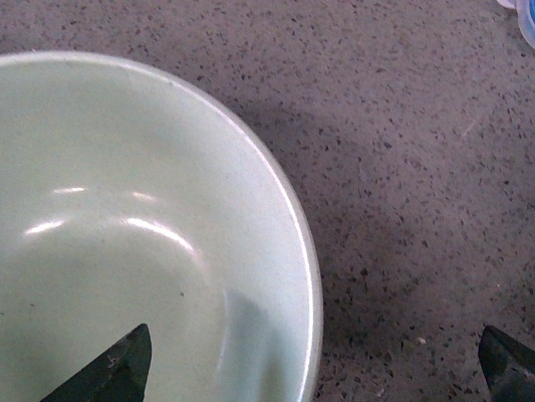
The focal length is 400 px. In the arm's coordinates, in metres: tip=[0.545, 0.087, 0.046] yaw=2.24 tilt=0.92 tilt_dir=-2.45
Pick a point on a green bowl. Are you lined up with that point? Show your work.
Green bowl: at (117, 201)
Spot straight below the gripper: (304, 335)
Offset right in the picture ≈ -0.062 m
Offset up in the picture ≈ 0.048 m
Picture right, in the arm's axes = (cos(yaw), sin(yaw)) = (cos(2.24), sin(2.24)) = (-0.620, 0.784)
Picture up, in the arm's axes = (-sin(yaw), cos(yaw)) = (-0.784, -0.620)
Move = offset right * picture right + offset up * picture up = -0.062 * (-0.620, 0.784) + 0.048 * (-0.784, -0.620) = (0.001, -0.078) m
Target = tip + move = (0.545, 0.087) + (0.001, -0.078) = (0.546, 0.009) m
Length of the move = sqrt(0.001^2 + (-0.078)^2) = 0.078 m
Lined up (within 0.02 m)? 0.078 >= 0.02, so no
